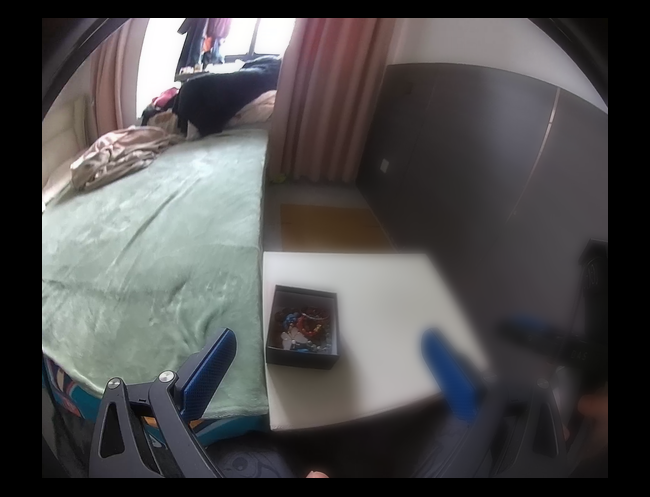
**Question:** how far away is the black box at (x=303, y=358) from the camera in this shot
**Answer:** 27.8 cm

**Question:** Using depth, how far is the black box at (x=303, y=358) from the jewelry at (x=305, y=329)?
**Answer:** 5.4 cm

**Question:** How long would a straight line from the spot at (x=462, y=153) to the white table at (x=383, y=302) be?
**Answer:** 81.3 cm

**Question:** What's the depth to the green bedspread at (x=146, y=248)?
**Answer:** 41.5 cm

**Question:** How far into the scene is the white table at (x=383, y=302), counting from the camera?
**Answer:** 43.5 cm

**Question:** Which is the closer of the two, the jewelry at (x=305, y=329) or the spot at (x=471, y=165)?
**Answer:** The jewelry at (x=305, y=329)

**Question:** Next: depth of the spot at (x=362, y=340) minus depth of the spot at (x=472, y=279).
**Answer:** -39.0 cm

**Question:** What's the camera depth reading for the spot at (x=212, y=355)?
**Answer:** 8.0 cm

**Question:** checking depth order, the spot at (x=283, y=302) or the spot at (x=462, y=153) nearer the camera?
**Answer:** The spot at (x=283, y=302)

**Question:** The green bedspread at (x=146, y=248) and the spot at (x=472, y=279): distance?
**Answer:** 109.9 cm

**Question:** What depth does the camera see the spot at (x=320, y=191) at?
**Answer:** 175.4 cm

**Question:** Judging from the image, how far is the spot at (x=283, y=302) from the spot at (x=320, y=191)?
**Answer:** 149.7 cm

